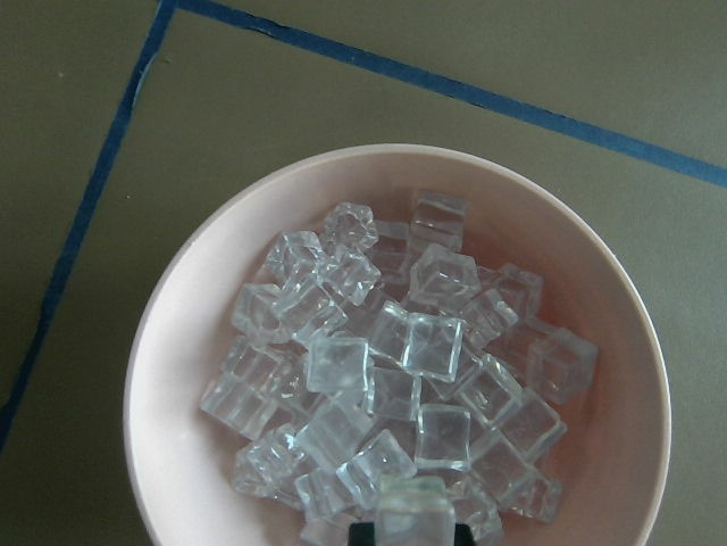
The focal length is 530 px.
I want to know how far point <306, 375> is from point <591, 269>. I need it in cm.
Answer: 13
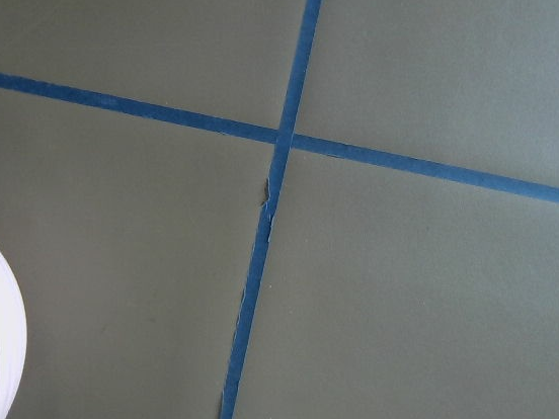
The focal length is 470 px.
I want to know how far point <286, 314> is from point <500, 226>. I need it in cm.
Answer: 16
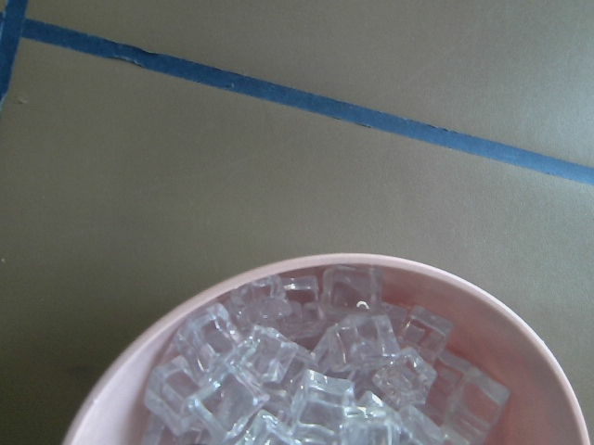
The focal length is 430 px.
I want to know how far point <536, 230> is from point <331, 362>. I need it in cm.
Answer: 16
